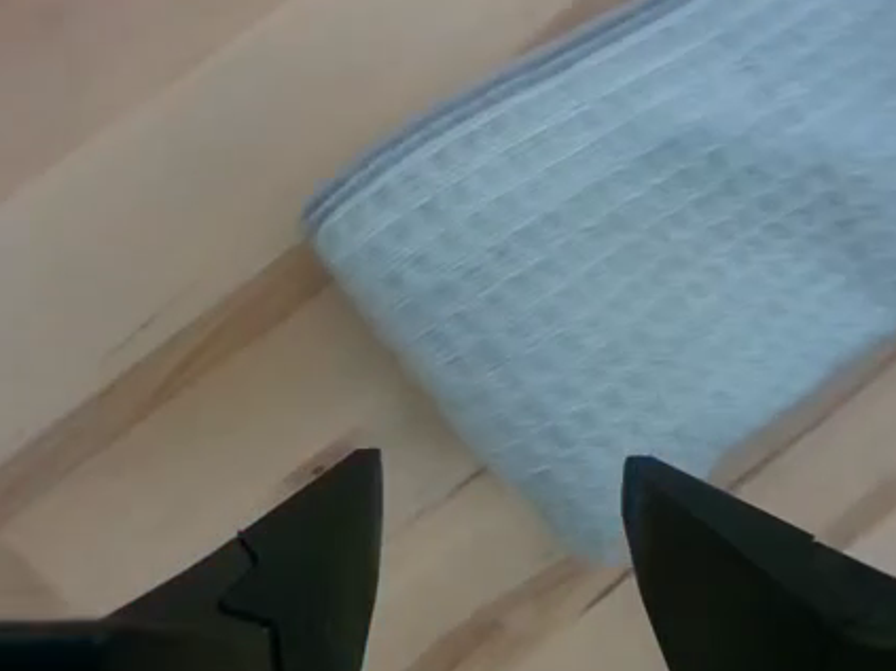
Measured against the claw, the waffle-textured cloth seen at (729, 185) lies right.
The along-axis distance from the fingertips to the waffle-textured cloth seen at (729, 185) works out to 7.4 centimetres.
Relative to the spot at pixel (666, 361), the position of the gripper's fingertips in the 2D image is lower.
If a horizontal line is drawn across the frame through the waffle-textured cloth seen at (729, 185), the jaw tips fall below it.
